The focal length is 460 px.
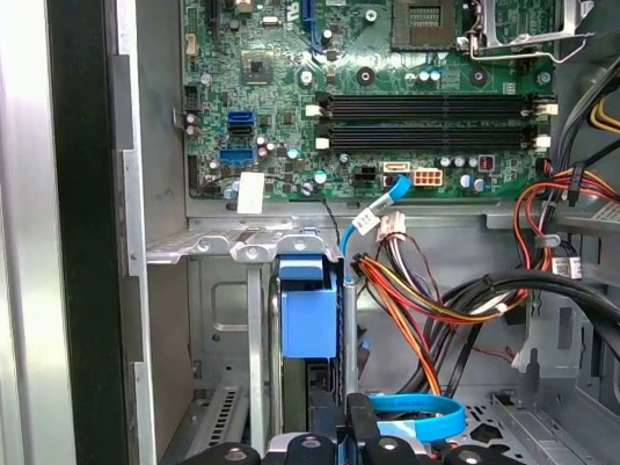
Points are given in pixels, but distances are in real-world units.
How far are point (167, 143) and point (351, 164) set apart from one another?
0.390ft

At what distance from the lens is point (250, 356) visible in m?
0.18

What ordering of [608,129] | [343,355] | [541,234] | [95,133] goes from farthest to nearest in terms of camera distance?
[541,234] → [608,129] → [343,355] → [95,133]

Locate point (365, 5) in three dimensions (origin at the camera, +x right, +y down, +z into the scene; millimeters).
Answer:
(36, -149, 301)

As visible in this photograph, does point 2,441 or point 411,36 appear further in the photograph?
point 2,441

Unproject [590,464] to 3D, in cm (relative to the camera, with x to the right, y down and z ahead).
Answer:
(16.1, 13.3, 26.0)

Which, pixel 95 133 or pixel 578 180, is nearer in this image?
pixel 95 133

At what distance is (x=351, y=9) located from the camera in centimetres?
30.1

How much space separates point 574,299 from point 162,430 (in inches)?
9.20

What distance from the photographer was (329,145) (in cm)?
30.1

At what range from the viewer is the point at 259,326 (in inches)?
7.04

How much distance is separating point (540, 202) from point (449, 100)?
0.09 meters

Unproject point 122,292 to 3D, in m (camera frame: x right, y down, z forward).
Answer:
(-0.066, 0.021, 0.160)

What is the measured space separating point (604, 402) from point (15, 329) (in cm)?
43.4

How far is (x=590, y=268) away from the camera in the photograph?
26.9cm

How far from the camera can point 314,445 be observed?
11.0 centimetres

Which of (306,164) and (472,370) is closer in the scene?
(306,164)

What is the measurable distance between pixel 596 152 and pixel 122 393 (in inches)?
13.03

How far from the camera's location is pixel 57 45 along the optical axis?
14.9cm

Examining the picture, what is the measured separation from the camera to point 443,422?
0.571 ft

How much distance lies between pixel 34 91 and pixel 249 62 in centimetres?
15.8

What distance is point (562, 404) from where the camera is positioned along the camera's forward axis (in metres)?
0.30

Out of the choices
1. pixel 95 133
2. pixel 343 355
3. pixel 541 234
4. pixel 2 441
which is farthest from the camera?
pixel 2 441
